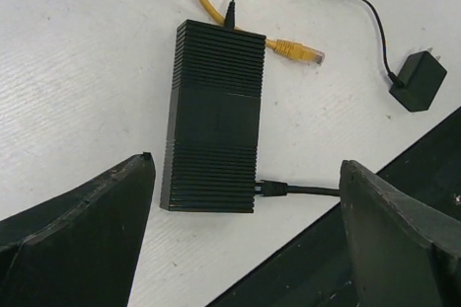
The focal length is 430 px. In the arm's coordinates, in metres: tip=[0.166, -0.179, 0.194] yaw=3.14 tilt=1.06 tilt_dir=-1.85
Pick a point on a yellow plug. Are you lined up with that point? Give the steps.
Yellow plug: at (288, 48)
Going straight down, the gripper lands at: (145, 165)
Error right in the picture ≈ 0.114 m
Error up in the picture ≈ 0.100 m
Picture right, in the arm's axes = (cos(yaw), sin(yaw)) = (cos(3.14), sin(3.14)) = (-1.000, 0.002)
Picture up, in the arm's axes = (-sin(yaw), cos(yaw)) = (-0.002, -1.000)
Move = error right · picture right + error up · picture up = 0.114 · (-1.000, 0.002) + 0.100 · (-0.002, -1.000) = (-0.114, -0.100) m
Target = tip + move = (0.166, -0.179) + (-0.114, -0.100) = (0.052, -0.279) m
Distance to move = √((-0.114)² + (-0.100)²) = 0.152 m
Lined up (within 0.02 m)? 0.152 ≥ 0.02, so no
